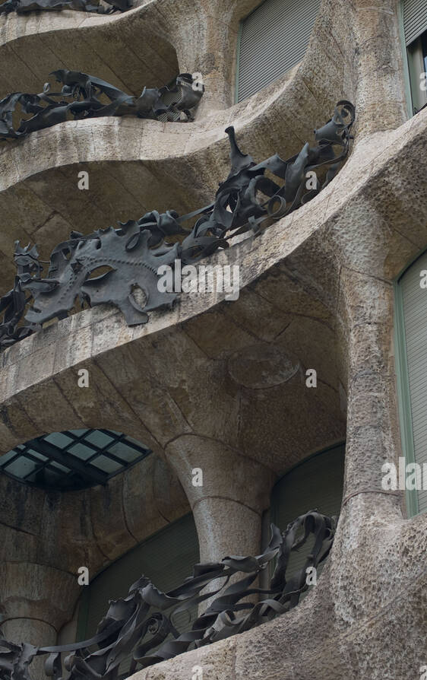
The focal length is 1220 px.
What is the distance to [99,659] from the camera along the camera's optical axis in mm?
9361

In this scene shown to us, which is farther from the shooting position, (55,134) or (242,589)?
(55,134)

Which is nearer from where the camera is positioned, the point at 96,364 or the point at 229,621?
the point at 229,621

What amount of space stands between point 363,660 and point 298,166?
15.9ft

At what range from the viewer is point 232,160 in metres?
11.5

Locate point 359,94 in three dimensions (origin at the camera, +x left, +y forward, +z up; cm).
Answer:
(-131, 1087, 219)

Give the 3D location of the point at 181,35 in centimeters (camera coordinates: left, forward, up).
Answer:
(43, 1620, 407)

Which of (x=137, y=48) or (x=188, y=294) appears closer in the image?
(x=188, y=294)

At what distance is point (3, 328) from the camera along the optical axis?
12.6m

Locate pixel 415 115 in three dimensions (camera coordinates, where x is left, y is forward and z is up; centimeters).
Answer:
(-164, 985, 182)

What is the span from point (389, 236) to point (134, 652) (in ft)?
12.2

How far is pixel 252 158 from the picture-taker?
1249cm

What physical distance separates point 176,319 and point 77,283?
145 centimetres

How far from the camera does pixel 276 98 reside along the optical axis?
43.0 feet

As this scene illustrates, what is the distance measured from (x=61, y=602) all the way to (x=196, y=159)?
5.15 m

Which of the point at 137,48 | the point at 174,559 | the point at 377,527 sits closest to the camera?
the point at 377,527

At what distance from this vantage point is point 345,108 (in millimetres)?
11327

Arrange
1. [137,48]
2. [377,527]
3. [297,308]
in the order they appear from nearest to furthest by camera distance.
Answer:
[377,527] → [297,308] → [137,48]

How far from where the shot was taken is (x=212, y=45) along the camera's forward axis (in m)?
15.6

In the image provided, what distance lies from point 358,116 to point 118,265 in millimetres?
2646

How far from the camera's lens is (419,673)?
22.8 feet

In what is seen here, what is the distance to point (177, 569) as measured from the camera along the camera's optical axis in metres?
12.7

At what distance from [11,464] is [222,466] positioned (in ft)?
11.4
